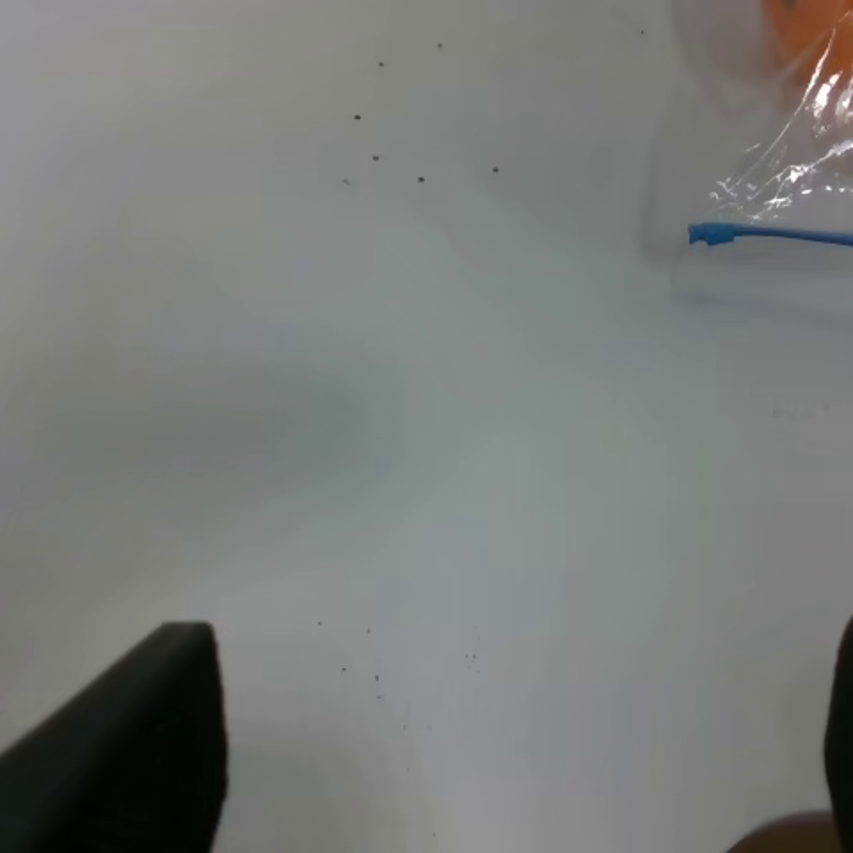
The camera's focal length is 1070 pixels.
Report the distance the blue strip lies ahead of the fingertips along the gripper's heading. In cm, please. Return JSON.
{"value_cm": 39}
sideways offset the blue strip vs gripper
In cm, please. Return JSON. Positive means right.
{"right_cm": 9}
